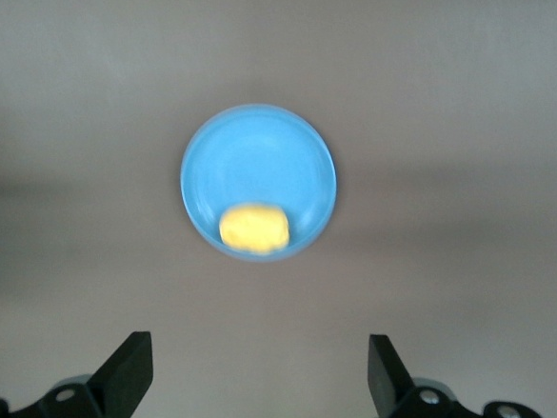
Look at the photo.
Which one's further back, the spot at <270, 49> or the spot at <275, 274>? The spot at <275, 274>.
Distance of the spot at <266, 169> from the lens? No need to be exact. Approx. 484 mm.
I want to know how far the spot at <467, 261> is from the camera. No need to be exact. Approx. 509 mm.
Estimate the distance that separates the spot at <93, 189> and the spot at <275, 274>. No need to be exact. Approx. 273 mm.
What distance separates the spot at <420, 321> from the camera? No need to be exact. Approx. 531 mm.
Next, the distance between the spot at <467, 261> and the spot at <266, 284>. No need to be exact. Approx. 286 mm.
